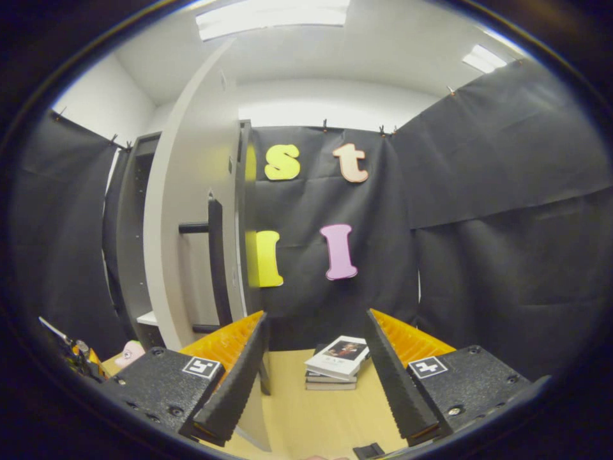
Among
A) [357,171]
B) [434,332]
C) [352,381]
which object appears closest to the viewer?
[352,381]

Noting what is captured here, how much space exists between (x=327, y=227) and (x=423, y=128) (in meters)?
0.769

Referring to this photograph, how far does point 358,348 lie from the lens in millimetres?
584

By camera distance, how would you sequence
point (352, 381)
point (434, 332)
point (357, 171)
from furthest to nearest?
point (357, 171) → point (434, 332) → point (352, 381)

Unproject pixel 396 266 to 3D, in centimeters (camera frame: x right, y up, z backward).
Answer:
(43.1, -19.6, -90.0)

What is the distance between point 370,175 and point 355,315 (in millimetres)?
809

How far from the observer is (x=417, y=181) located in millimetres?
857

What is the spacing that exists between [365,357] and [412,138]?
1.137m

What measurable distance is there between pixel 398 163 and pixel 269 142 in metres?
0.716

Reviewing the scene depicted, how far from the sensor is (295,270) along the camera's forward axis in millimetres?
902

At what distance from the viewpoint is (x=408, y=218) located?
92.7 cm

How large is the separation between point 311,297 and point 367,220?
0.494 m

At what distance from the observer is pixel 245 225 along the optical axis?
469 millimetres

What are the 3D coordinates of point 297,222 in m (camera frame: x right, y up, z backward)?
(-0.041, 0.042, -0.956)

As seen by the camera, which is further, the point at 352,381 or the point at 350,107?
the point at 350,107

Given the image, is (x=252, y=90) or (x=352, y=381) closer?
(x=352, y=381)

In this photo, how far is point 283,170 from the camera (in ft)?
3.253

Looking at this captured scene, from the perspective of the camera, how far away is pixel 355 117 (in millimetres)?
1084

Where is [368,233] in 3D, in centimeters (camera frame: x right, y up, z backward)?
(29.9, -1.9, -95.8)

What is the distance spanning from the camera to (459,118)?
0.568 meters

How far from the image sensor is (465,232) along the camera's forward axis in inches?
24.06

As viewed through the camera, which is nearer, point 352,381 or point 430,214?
point 352,381

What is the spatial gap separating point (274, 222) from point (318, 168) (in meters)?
0.392
